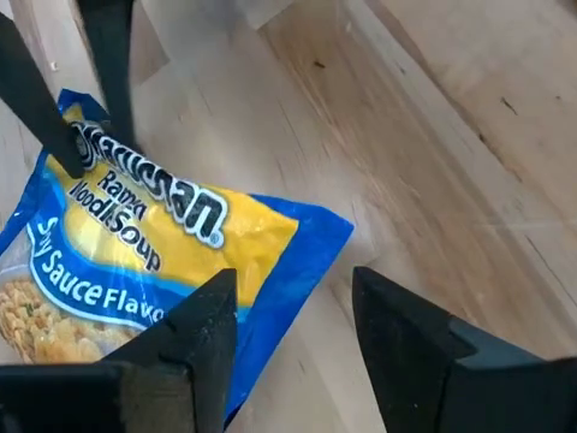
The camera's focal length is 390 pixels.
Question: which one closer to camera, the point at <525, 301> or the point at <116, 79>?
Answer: The point at <525, 301>.

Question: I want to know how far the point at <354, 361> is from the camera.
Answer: 13.5 centimeters.

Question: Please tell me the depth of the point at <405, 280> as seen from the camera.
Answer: 13.6 centimeters.

